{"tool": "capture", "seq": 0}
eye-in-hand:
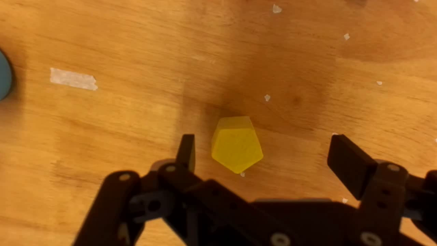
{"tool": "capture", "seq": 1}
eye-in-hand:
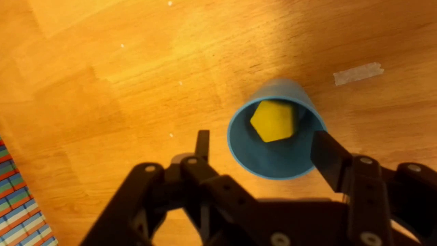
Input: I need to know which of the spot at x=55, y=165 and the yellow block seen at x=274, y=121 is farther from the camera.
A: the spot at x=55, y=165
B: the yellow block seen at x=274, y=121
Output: A
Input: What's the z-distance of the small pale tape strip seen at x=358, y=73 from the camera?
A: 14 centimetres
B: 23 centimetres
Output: B
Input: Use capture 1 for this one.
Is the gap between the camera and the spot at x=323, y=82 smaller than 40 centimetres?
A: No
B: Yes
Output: B
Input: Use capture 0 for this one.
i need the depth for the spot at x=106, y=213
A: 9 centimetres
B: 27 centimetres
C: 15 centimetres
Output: A
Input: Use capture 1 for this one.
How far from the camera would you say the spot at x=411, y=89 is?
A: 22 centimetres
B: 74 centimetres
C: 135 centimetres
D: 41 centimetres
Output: A
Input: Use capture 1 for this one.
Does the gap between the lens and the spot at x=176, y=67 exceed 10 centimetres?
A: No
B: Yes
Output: B
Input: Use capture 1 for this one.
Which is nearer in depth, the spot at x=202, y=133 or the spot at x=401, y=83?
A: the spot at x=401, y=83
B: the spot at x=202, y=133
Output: B
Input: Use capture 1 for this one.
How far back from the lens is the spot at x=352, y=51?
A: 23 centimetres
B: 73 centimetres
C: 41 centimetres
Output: A
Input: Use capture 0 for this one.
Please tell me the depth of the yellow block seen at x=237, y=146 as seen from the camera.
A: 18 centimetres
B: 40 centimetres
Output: A
